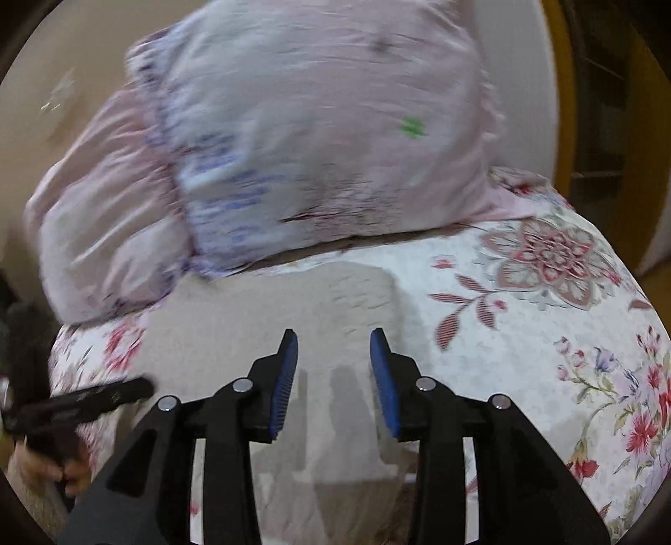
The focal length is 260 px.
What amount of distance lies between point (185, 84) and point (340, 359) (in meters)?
0.334

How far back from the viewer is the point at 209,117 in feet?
0.723

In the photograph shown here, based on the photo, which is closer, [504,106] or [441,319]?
[441,319]

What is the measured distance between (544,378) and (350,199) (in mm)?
248

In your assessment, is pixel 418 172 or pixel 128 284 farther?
pixel 128 284

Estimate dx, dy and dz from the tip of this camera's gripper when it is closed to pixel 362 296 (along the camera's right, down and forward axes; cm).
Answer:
(2.0, -1.9, 6.8)

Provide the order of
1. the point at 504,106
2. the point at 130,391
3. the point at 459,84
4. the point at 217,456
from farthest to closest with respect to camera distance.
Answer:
1. the point at 504,106
2. the point at 459,84
3. the point at 130,391
4. the point at 217,456

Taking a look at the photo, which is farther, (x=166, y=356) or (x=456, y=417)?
(x=166, y=356)

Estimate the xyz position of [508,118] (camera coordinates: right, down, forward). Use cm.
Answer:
(29.3, -26.3, 30.1)

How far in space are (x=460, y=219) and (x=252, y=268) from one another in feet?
0.892

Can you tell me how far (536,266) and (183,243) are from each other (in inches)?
17.52

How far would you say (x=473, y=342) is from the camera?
0.592 ft

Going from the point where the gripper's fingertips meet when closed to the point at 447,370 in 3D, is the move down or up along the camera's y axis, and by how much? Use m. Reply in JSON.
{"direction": "down", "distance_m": 0.036}

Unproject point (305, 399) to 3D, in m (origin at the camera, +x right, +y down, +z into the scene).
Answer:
(-0.018, 0.078, 0.146)

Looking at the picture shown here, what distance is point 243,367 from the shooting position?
17.3cm

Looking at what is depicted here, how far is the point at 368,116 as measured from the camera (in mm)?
209

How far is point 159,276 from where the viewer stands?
0.307 meters

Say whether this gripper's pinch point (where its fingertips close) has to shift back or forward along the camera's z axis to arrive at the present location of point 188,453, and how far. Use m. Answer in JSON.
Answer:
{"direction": "back", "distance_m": 0.074}

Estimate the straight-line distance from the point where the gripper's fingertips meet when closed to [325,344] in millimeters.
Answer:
47

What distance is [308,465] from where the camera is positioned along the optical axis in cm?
11.3

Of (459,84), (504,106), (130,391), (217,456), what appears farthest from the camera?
(504,106)

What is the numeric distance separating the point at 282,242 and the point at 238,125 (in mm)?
147

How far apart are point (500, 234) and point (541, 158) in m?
0.278

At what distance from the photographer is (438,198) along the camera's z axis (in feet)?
0.837

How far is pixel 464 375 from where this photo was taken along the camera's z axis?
16.3 cm

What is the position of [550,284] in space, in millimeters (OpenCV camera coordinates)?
(215, 10, 191)

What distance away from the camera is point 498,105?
23.1cm
